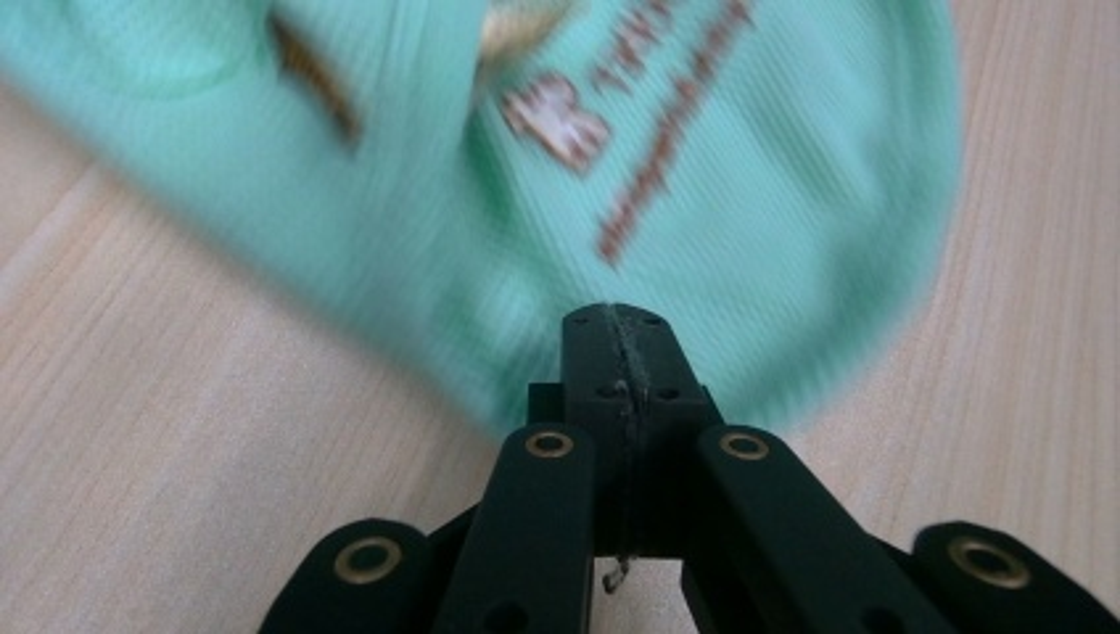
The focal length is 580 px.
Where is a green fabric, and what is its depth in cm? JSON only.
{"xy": [426, 228], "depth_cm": 9.7}
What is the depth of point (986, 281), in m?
0.136
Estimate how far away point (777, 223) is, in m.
0.120
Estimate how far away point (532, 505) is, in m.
0.061
